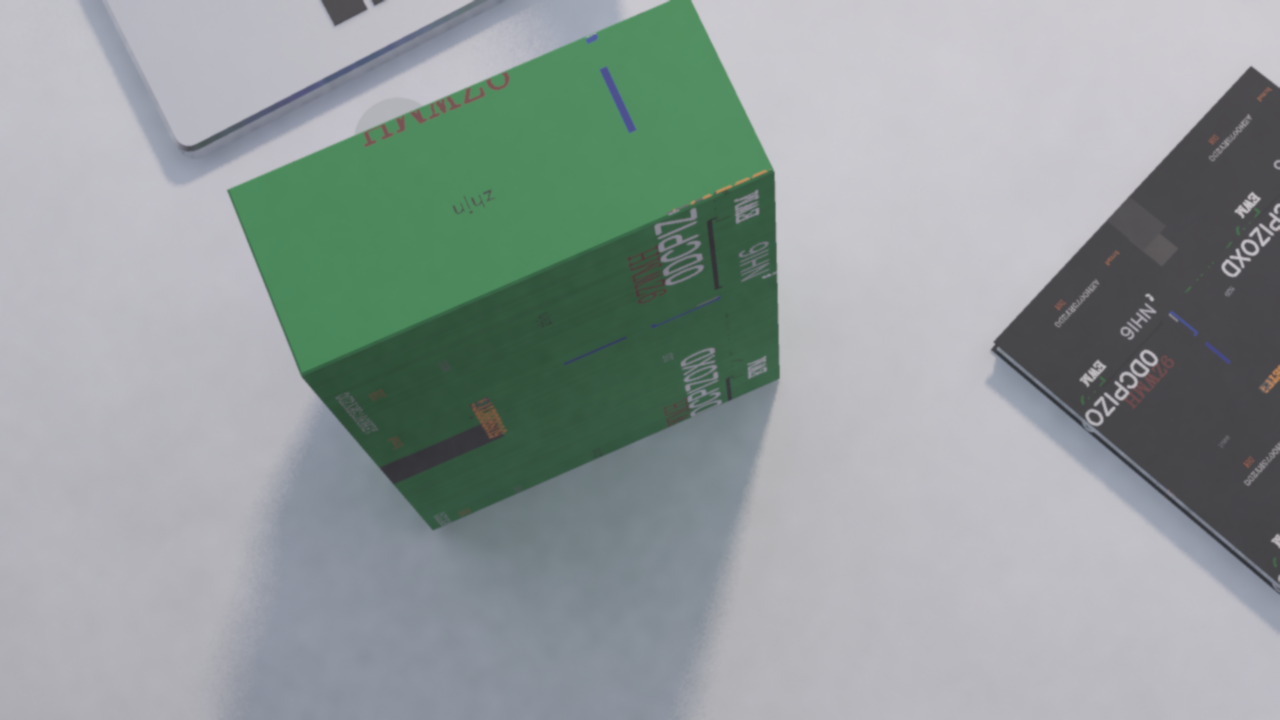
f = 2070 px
(1) How far does the box at (530, 264) lie from the point of view of this shot (metres)?
Solution: 0.613
(2) how about the spot at pixel (1202, 395), is it farther than 2 metres from the camera
Solution: no
(3) What's the camera depth reading for the spot at pixel (670, 55) (metres)?
Solution: 0.628
